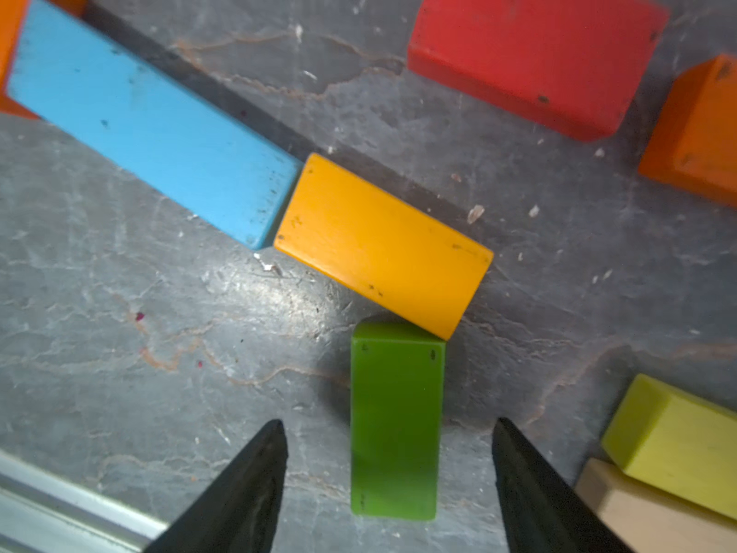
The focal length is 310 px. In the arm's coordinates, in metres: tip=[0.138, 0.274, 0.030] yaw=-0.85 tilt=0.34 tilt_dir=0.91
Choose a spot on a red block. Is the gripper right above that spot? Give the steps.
Red block: pixel (552, 60)
Where the gripper would land: (392, 439)
Error right in the picture ~ 0.042 m
Error up in the picture ~ 0.103 m
Picture right, in the arm's axes = (cos(yaw), sin(yaw)) = (cos(-0.85), sin(-0.85)) = (0.660, -0.751)
Picture up, in the arm's axes = (-sin(yaw), cos(yaw)) = (0.751, 0.660)
Move = error right * picture right + error up * picture up = 0.042 * (0.660, -0.751) + 0.103 * (0.751, 0.660) = (0.105, 0.036) m
New position = tip + move = (0.138, 0.274) + (0.105, 0.036) = (0.243, 0.310) m
Distance to move = sqrt(0.105**2 + 0.036**2) = 0.111 m
Lined up (within 0.02 m)? 0.111 >= 0.02, so no
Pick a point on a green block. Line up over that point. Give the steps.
Green block: pixel (396, 352)
Where the gripper would land: (392, 439)
Error right in the picture ~ 0.000 m
Error up in the picture ~ 0.026 m
Picture right, in the arm's axes = (cos(yaw), sin(yaw)) = (cos(-0.85), sin(-0.85)) = (0.660, -0.751)
Picture up, in the arm's axes = (-sin(yaw), cos(yaw)) = (0.751, 0.660)
Move = error right * picture right + error up * picture up = 0.000 * (0.660, -0.751) + 0.026 * (0.751, 0.660) = (0.020, 0.017) m
New position = tip + move = (0.138, 0.274) + (0.020, 0.017) = (0.158, 0.291) m
Distance to move = sqrt(0.020**2 + 0.017**2) = 0.026 m
Already lined up (within 0.02 m)? 0.026 >= 0.02, so no
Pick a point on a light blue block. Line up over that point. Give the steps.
Light blue block: pixel (80, 79)
Where the gripper would land: (392, 439)
Error right in the picture ~ -0.093 m
Error up in the picture ~ 0.100 m
Picture right, in the arm's axes = (cos(yaw), sin(yaw)) = (cos(-0.85), sin(-0.85)) = (0.660, -0.751)
Picture up, in the arm's axes = (-sin(yaw), cos(yaw)) = (0.751, 0.660)
Move = error right * picture right + error up * picture up = -0.093 * (0.660, -0.751) + 0.100 * (0.751, 0.660) = (0.014, 0.136) m
New position = tip + move = (0.138, 0.274) + (0.014, 0.136) = (0.152, 0.410) m
Distance to move = sqrt(0.014**2 + 0.136**2) = 0.137 m
Already lined up (within 0.02 m)? 0.137 >= 0.02, so no
